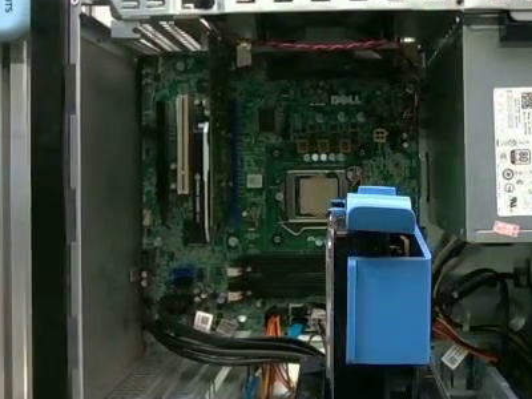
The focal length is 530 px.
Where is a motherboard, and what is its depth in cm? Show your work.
Location: (252, 145)
Opposite edges: (142, 192), (417, 190)
Size in the image = sqrt((417 - 142)^2 + (192 - 190)^2) = 275 px
Real size: about 24.1 cm
Depth = focal length * real size / size in the image = 530 * 24.1 / 275 = 46.4 cm
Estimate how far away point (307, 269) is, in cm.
45.4
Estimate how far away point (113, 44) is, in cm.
40.7
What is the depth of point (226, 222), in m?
0.436
